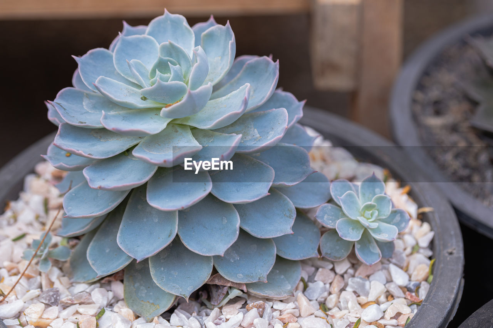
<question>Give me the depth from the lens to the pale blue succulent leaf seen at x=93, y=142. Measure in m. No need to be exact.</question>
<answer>The depth is 0.39 m.</answer>
